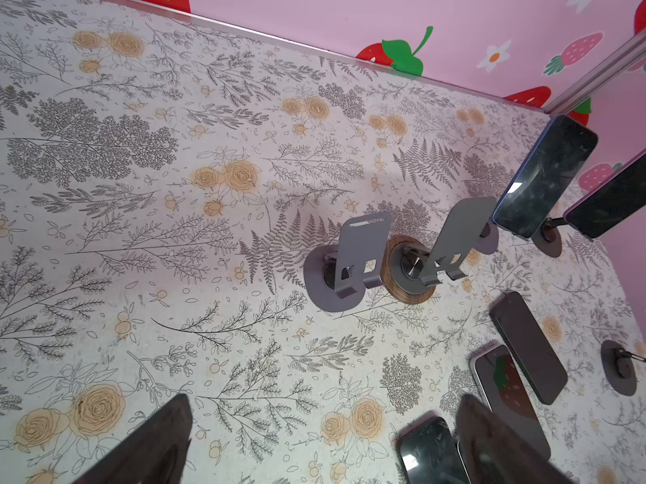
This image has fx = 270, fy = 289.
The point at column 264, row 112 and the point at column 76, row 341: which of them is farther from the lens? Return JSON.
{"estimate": "point at column 264, row 112"}
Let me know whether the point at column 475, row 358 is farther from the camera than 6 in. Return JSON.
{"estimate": true}
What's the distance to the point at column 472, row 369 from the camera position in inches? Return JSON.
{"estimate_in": 14.2}
